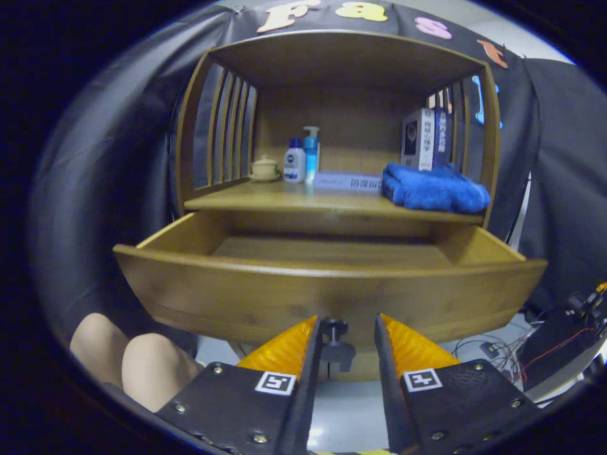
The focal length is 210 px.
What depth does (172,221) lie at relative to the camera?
2.493 feet

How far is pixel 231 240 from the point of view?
1.544 feet

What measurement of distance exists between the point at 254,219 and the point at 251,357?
0.446 meters

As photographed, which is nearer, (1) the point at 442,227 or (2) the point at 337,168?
(1) the point at 442,227

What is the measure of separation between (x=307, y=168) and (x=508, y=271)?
52.1 cm

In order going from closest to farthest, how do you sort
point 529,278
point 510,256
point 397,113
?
point 529,278 → point 510,256 → point 397,113

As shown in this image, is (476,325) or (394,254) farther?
(394,254)

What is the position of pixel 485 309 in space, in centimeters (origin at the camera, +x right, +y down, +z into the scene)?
(19.9, 10.7, 15.9)

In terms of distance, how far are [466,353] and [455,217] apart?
88.6 cm

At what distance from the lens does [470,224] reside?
0.288 m

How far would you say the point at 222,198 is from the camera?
1.253 feet

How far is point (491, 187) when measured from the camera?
0.246 m

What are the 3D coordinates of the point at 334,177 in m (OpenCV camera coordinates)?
(0.066, -0.131, 0.471)

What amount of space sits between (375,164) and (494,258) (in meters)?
0.468

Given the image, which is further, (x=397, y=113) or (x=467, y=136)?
(x=397, y=113)

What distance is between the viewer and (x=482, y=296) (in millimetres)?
151

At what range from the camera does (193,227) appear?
346 millimetres

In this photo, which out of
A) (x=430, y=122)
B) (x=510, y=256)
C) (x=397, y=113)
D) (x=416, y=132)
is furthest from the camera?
(x=397, y=113)

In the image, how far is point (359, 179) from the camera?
0.461 m

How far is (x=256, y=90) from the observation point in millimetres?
548

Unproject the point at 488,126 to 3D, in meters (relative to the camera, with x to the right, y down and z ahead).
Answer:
(0.300, -0.215, 0.225)

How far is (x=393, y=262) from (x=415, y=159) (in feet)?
0.971

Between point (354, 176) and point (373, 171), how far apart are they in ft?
0.593
